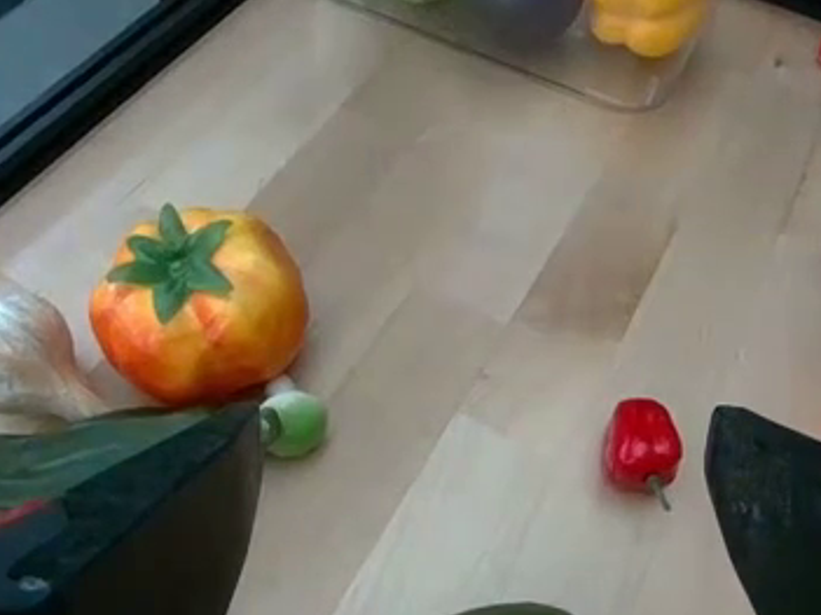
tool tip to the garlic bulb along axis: 16.0 cm
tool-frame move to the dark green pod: Left by 14.5 cm, then down by 8.6 cm, then forward by 13.4 cm
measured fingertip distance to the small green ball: 19.0 cm
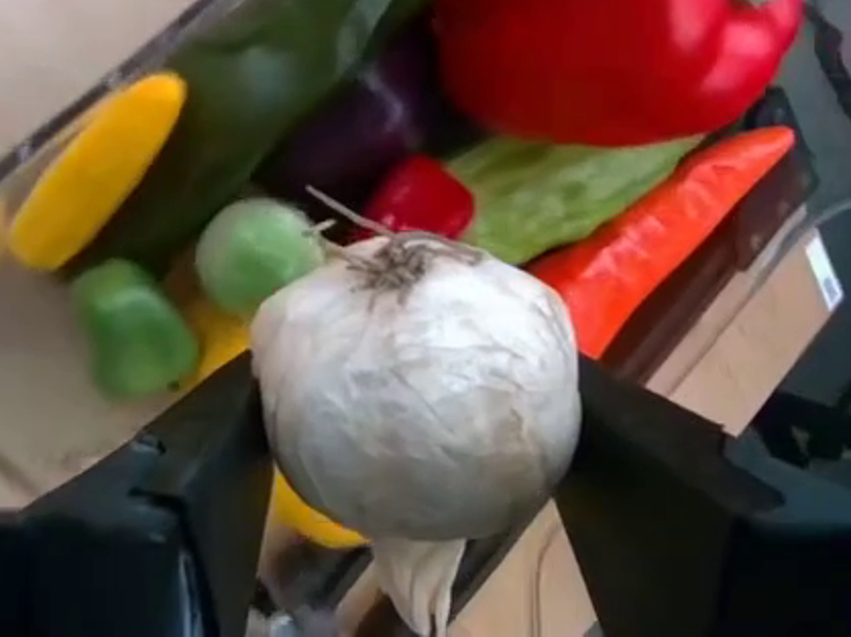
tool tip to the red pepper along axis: 3.9 cm
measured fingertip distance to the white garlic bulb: 3.1 cm
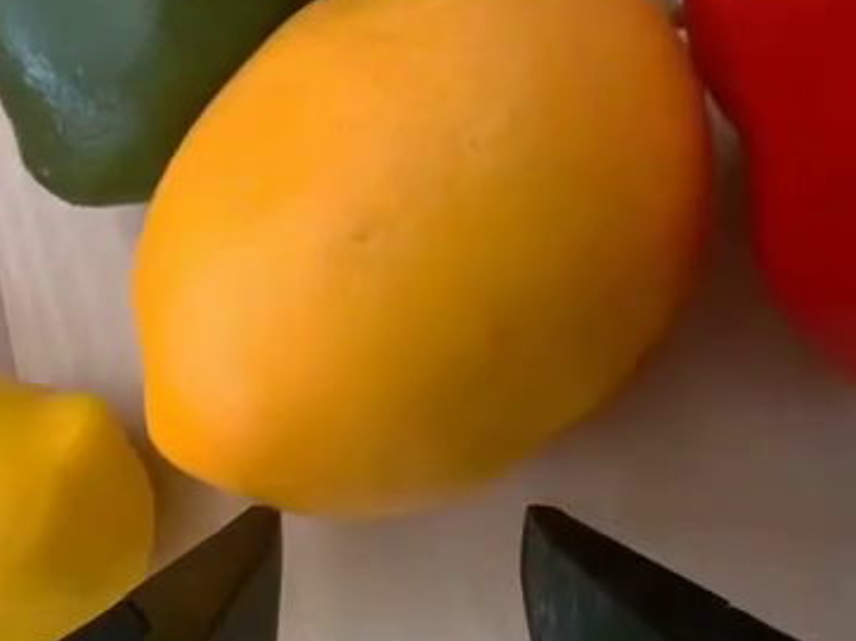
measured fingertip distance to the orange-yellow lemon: 5.1 cm
